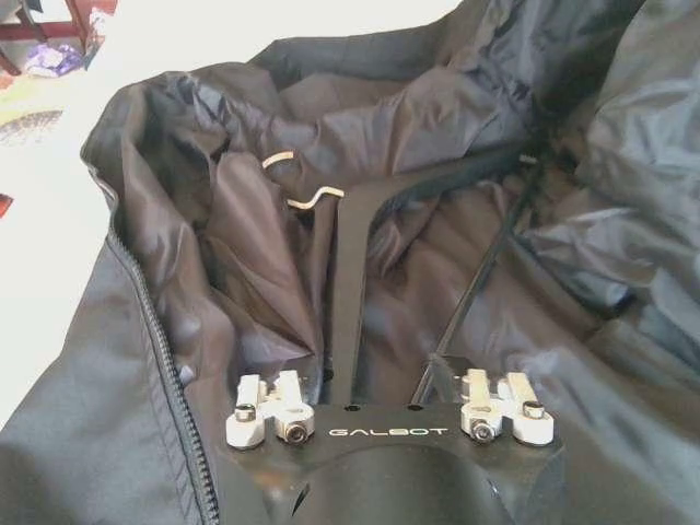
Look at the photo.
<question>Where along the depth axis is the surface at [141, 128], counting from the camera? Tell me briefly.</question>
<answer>The depth of the surface at [141, 128] is 40.3 centimetres.</answer>
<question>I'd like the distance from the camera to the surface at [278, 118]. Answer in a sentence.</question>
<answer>Measured from the camera, the surface at [278, 118] is 47.7 centimetres away.</answer>
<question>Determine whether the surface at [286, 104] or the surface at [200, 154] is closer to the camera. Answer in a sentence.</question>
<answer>The nearer to the camera, of the surface at [286, 104] and the surface at [200, 154], is the surface at [200, 154].</answer>
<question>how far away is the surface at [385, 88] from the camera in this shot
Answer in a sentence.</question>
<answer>The distance between the lens and the surface at [385, 88] is 56.4 centimetres.</answer>
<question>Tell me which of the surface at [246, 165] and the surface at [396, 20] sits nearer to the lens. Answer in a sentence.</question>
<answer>For the surface at [246, 165] versus the surface at [396, 20], closer to the camera is the surface at [246, 165].</answer>
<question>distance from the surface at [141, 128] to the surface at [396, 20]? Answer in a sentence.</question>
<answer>From the surface at [141, 128] to the surface at [396, 20] it is 64.9 centimetres.</answer>
